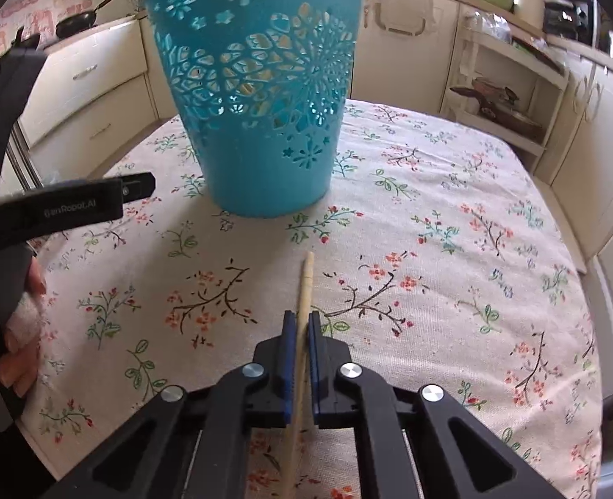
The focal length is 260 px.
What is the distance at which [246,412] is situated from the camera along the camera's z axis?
2.38 inches

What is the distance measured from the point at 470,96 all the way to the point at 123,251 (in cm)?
82.8

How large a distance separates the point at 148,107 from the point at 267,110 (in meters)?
1.523

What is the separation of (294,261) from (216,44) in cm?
12.4

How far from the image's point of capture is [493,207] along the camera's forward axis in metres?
0.189

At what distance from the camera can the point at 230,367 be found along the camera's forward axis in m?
0.111

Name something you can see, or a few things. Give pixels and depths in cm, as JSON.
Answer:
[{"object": "thin wooden stick", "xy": [305, 282], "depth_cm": 14.3}, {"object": "floral tablecloth", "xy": [451, 236], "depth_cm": 16.6}, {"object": "teal cut-out plastic basket", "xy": [255, 100], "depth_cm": 10.9}]

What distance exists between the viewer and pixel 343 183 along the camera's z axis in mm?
202

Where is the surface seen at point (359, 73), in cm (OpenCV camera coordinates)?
(20.7, -67.8, 82.2)

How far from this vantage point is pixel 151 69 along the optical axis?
3.145 feet

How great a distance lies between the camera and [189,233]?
0.552 feet

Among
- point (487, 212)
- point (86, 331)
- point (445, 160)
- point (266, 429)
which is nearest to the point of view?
point (266, 429)

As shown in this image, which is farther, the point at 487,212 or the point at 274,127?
the point at 487,212

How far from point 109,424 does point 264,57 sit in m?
0.193

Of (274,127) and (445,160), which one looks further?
(445,160)

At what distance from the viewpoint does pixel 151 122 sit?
3.924ft

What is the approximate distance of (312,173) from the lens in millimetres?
163

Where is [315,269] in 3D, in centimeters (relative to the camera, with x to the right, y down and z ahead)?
(0.5, 1.1, 15.0)
